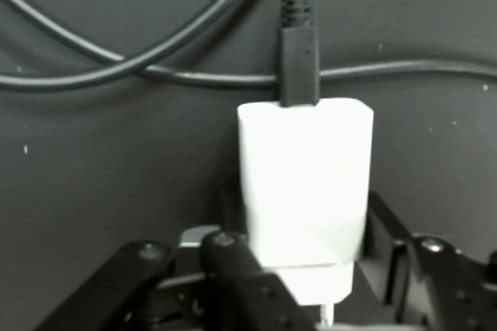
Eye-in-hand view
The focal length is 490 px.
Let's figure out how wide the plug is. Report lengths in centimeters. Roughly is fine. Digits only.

4

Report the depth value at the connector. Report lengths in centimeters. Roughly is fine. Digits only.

14

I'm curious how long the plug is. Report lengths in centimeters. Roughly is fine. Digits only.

7

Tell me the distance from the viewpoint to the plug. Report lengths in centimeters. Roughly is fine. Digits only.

15

